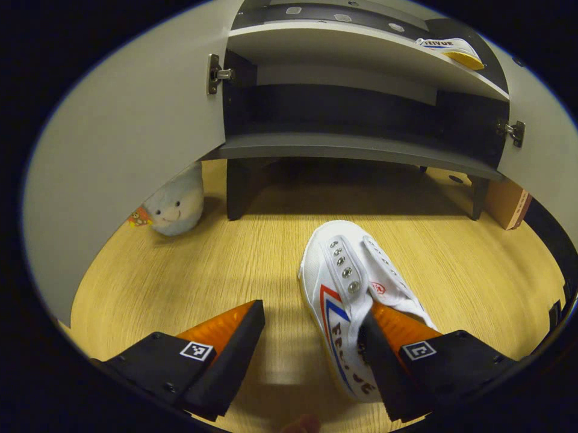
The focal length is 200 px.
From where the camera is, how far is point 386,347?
2.68 inches

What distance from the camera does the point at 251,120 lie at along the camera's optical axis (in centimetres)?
39.1

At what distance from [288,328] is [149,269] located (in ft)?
0.67

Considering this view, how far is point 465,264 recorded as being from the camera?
0.18 metres

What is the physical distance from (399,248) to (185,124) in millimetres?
298

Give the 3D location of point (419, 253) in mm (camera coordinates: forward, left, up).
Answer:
(217, -179, -58)

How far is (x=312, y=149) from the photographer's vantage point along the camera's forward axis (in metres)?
0.21

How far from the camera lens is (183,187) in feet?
0.75

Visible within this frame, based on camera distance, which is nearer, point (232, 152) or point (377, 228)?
point (232, 152)

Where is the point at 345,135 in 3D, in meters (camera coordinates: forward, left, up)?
(0.261, -0.083, 0.141)

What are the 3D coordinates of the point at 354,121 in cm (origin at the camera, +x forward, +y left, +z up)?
(39.4, -15.1, 26.4)

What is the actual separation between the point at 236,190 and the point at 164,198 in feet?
0.34

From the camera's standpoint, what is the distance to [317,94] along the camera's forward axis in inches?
14.09

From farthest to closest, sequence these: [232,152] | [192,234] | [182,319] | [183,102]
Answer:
1. [192,234]
2. [232,152]
3. [182,319]
4. [183,102]

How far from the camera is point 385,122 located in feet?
1.26

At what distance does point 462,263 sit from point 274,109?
508 millimetres

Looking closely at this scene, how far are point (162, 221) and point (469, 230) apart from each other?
51.8cm

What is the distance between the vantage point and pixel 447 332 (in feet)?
0.39

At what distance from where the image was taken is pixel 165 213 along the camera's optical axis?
0.736 ft

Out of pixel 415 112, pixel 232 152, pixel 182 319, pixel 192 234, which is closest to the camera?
pixel 182 319

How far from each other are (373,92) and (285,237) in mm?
428

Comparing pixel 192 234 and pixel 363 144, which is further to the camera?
pixel 192 234

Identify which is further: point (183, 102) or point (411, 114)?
point (411, 114)
